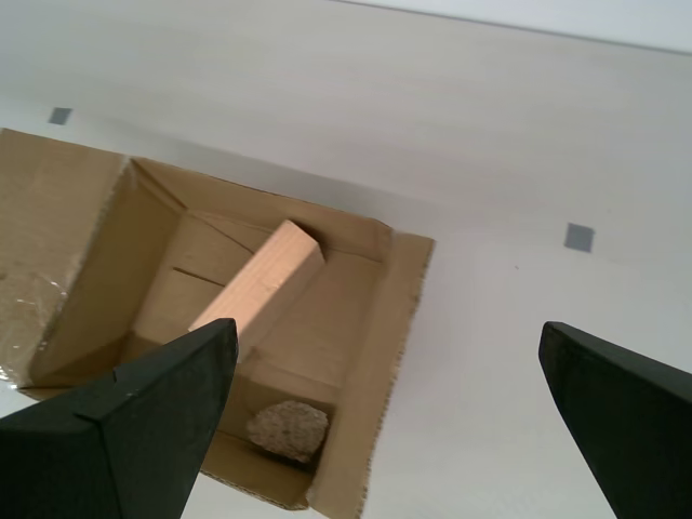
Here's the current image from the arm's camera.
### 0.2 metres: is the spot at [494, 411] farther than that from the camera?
yes

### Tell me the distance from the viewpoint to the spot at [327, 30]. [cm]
49.7 centimetres

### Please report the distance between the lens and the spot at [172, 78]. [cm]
50.3 centimetres

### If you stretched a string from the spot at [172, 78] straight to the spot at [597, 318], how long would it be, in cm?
53.1 centimetres

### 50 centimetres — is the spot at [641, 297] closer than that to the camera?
yes

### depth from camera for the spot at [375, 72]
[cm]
47.3 centimetres

